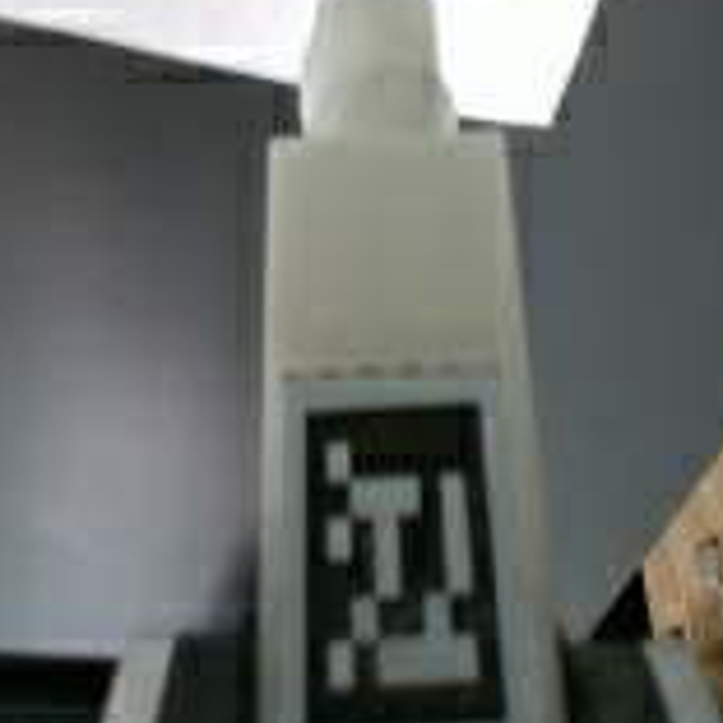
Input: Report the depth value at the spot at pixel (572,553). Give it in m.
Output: roughly 0.377 metres
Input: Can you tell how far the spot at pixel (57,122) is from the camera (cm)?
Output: roughly 21.9 centimetres
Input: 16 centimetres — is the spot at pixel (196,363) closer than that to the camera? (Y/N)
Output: N
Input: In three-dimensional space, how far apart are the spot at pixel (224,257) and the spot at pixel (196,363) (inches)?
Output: roughly 1.6 inches
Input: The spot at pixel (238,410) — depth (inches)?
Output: roughly 11.8 inches
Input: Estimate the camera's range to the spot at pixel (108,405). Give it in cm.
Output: roughly 29.5 centimetres
